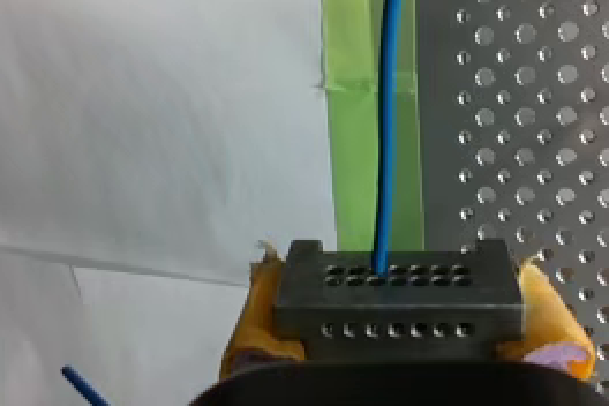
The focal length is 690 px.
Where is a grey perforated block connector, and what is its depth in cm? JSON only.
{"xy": [397, 298], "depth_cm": 11.5}
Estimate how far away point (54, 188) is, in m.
0.447
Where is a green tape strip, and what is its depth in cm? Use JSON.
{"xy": [349, 72], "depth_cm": 36.6}
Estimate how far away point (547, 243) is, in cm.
35.5
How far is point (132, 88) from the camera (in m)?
0.409
